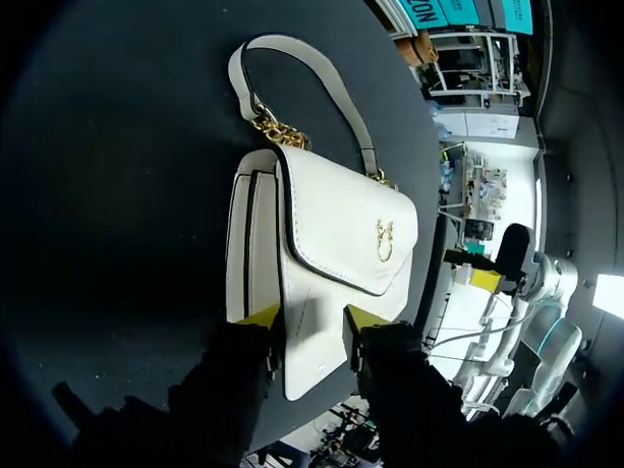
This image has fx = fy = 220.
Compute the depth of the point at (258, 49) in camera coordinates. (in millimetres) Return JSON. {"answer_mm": 106}
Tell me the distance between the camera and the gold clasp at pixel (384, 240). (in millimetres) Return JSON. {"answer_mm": 144}
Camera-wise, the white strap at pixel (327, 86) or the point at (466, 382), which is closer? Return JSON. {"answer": "white strap at pixel (327, 86)"}
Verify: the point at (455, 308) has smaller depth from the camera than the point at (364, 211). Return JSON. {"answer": false}
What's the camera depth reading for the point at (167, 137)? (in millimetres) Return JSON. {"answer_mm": 84}
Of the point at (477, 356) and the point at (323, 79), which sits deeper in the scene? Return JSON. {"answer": "point at (477, 356)"}
